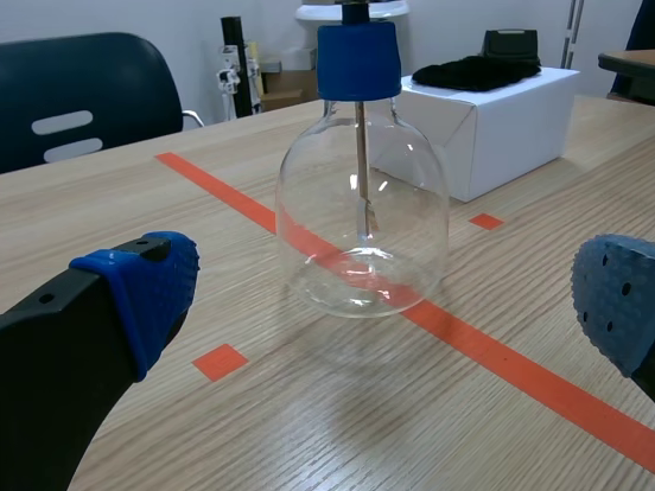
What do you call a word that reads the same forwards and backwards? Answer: A palindrome
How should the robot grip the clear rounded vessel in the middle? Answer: Gently, keeping it upright
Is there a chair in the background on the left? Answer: Yes, a dark one
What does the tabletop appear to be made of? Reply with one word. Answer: Wood
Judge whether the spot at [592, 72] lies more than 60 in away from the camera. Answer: Yes
